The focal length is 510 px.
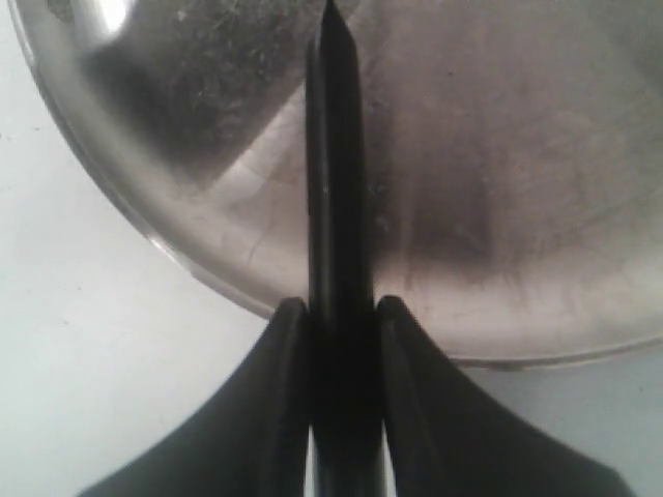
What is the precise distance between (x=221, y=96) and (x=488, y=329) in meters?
0.081

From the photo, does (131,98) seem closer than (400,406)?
No

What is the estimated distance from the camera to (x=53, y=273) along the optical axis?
151mm

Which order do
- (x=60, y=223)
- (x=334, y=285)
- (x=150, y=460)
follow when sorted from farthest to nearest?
1. (x=60, y=223)
2. (x=334, y=285)
3. (x=150, y=460)

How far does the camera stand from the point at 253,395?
0.075m

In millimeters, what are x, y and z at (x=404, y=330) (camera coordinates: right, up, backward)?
(13, -18, -92)

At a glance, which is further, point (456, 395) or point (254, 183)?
point (254, 183)

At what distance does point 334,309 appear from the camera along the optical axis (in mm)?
101

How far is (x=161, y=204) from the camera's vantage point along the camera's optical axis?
0.422 feet

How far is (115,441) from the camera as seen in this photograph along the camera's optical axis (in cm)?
15.8

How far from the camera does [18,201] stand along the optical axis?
149mm

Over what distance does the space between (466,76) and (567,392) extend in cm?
8.3

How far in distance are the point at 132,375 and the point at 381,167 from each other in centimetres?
9.8

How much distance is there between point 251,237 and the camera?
0.124 metres

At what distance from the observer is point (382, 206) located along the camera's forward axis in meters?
0.118

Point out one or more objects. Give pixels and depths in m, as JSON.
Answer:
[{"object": "knife", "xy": [335, 156], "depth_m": 0.105}]

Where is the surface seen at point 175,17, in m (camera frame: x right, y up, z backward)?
(-0.037, 0.050, -0.122)
